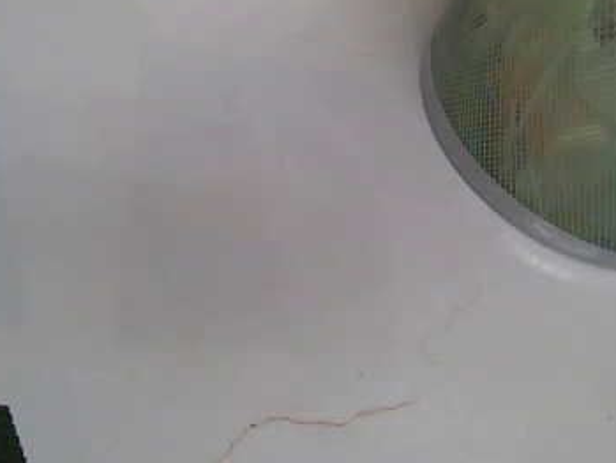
[request] Give me the depth of the spot at pixel (359, 48). In cm, please. Digits only.
[reply] 40.9
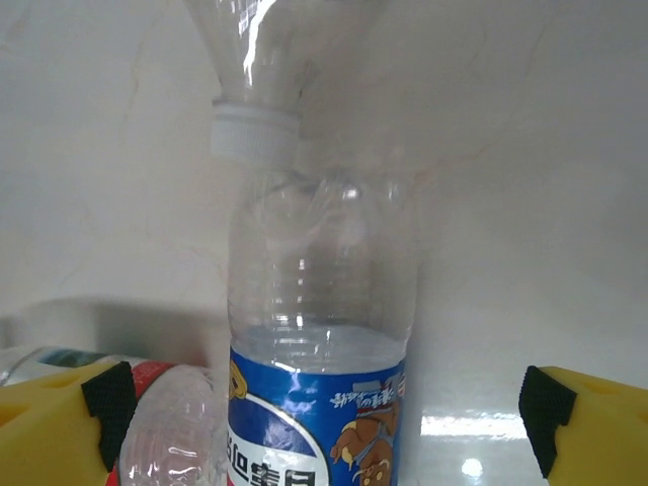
[request] Give me the depth of the spot at pixel (60, 240). In cm, please. Digits only.
[reply] 24.9
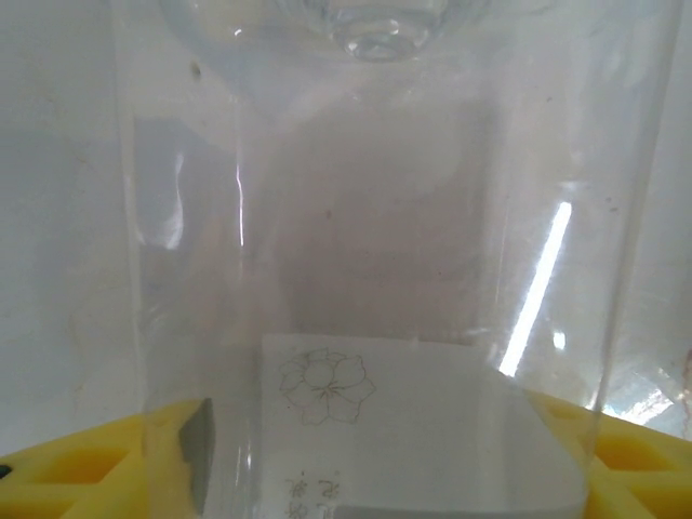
[request] Give me the depth of the spot at pixel (13, 309). In cm, please. Digits only.
[reply] 11.3
